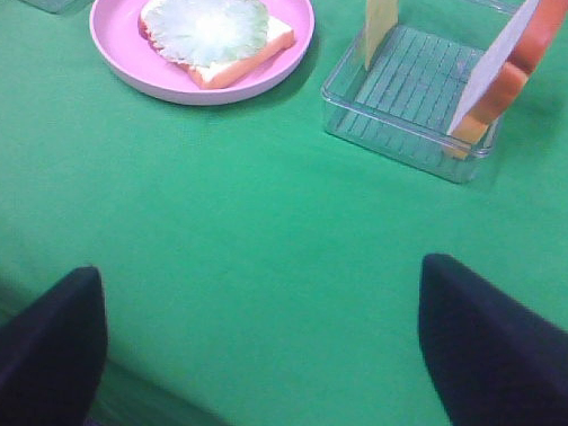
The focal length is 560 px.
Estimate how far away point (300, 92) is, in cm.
49.9
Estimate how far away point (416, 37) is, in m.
0.555
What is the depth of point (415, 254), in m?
0.397
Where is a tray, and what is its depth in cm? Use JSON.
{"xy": [438, 12], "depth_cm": 58.2}
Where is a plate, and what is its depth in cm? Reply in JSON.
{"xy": [127, 52], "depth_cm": 51.6}
